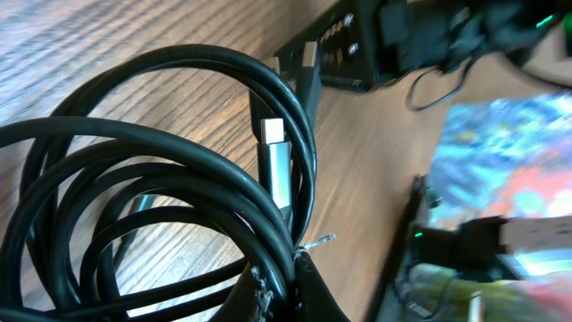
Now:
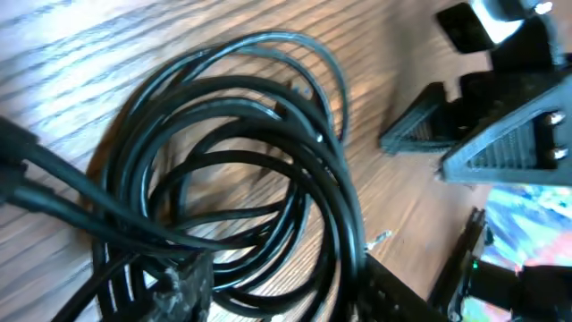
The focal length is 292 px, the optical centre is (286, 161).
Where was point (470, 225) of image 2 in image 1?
[413, 194]
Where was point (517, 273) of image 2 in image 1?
[456, 232]
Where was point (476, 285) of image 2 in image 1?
[423, 252]
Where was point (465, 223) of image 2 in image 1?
[407, 192]
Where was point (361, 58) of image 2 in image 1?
[208, 88]
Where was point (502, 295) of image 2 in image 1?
[443, 257]
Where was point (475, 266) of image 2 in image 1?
[418, 235]
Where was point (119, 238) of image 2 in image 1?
moved
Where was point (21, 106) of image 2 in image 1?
out of view
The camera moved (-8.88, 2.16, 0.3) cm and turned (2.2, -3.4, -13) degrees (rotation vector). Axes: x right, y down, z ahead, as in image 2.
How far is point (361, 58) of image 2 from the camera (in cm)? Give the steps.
Same point in image 1: (208, 88)
Lens distortion: small
Without the rotation = (208, 88) rotated by (-2.2, 3.4, 13) degrees = (243, 87)
Shift in x = 243 - 361 = -118 px
Pixels from centre = 243 - 286 = -43 px
Depth = (focal length * move right - pixels from centre * move ahead) / shift = (292 * (-8.88) - (-43) * 0.3) / (-118) = (-2592.96 - (-12.9)) / (-118) = -2580.06 / (-118) = 21.9 cm
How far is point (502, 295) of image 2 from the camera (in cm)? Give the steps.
Same point in image 1: (443, 257)
Lens distortion: small
Without the rotation = (443, 257) rotated by (-2.2, 3.4, 13) degrees = (440, 310)
Shift in x = 440 - 502 = -62 px
Pixels from centre = 440 - 286 = 154 px
Depth = (focal length * move right - pixels from centre * move ahead) / shift = (292 * (-8.88) - 154 * 0.3) / (-62) = (-2592.96 - 46.2) / (-62) = -2639.16 / (-62) = 42.6 cm
